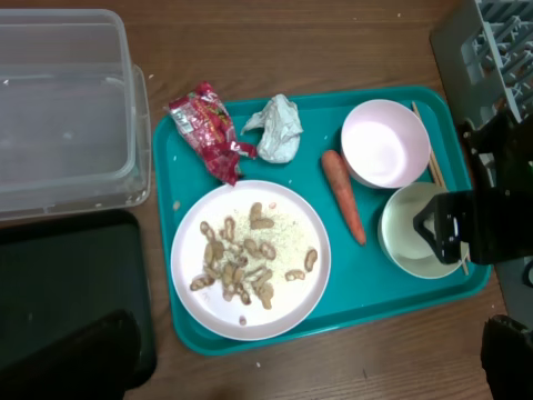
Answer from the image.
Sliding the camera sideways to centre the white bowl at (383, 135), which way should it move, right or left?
right
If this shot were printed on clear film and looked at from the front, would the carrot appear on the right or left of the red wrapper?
right
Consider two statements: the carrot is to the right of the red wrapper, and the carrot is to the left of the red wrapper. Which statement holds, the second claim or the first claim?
the first claim
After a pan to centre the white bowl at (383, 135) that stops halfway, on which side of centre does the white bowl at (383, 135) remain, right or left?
right
